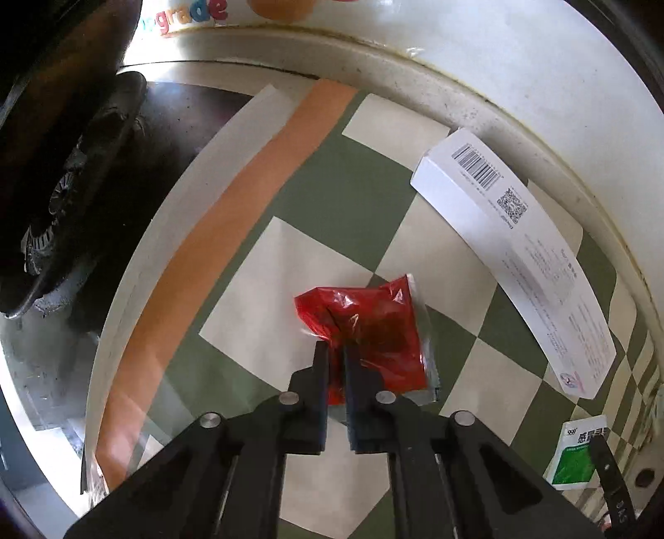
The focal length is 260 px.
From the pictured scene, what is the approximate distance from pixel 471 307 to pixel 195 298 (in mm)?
183

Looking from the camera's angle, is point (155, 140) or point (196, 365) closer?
point (196, 365)

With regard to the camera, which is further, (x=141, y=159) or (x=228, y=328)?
(x=141, y=159)

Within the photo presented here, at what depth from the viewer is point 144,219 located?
6.87 inches

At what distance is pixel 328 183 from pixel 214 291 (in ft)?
0.346

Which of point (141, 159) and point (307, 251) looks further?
point (141, 159)

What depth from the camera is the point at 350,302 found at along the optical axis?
12.9 cm

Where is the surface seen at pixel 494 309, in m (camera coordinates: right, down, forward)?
(0.111, 0.022, 0.149)

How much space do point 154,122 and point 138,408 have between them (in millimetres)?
309

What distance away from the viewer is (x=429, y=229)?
0.523 ft

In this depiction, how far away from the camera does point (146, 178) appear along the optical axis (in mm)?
188

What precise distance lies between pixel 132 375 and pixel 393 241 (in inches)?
8.55

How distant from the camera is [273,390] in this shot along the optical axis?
0.461 ft

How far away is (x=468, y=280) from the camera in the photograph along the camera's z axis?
152 mm

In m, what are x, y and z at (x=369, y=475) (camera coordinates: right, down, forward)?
(0.024, 0.130, 0.128)

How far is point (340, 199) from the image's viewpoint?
0.163 meters

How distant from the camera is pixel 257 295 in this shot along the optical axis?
15.0 cm

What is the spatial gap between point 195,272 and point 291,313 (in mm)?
74

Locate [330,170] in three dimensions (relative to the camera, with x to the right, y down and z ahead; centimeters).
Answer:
(-0.3, -7.6, 16.8)

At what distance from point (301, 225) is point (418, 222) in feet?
0.254

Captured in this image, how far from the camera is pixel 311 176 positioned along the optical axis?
16.8cm
